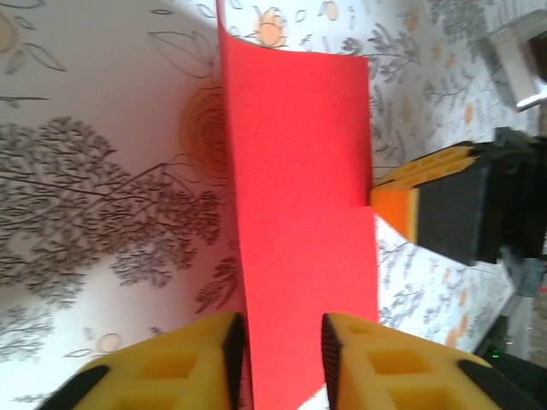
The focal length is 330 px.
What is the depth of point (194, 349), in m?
0.070
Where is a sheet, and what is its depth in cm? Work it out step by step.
Location: (299, 214)
Edges: (294, 52), (320, 388)
Size in the image = √((320 − 294)² + (388 − 52)²) = 337 px
True size ≈ 19.2 cm
Distance from the camera = focal length × true size ÷ size in the image = 330 × 19.2 ÷ 337 = 18.8 cm
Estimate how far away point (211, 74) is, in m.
0.134
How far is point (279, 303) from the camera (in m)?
0.170
